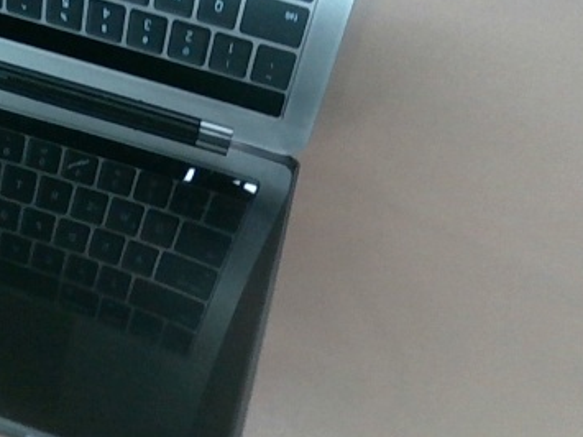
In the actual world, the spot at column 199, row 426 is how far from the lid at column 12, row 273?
Approximately 0.083 m
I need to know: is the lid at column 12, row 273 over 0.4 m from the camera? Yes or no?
No
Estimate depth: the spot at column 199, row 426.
Approximately 0.146 m
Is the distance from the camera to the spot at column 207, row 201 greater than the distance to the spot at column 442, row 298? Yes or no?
No
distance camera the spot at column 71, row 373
Approximately 0.151 m
